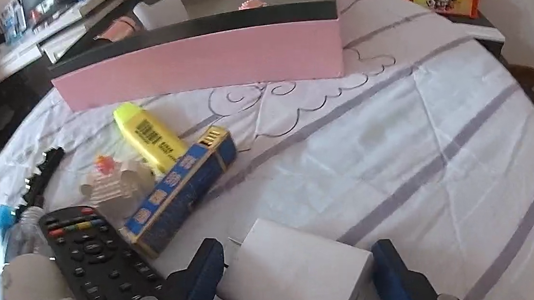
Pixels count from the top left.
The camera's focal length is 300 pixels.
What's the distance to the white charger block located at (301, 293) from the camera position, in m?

About 0.095 m.

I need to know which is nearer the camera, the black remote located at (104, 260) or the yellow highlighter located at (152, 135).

the black remote

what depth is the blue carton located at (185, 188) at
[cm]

14.4 cm, roughly.

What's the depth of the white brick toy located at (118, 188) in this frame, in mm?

About 140 mm from the camera.

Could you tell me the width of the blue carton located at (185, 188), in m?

Probably around 0.023 m.

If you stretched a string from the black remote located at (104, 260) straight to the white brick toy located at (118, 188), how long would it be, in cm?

approx 4.0 cm

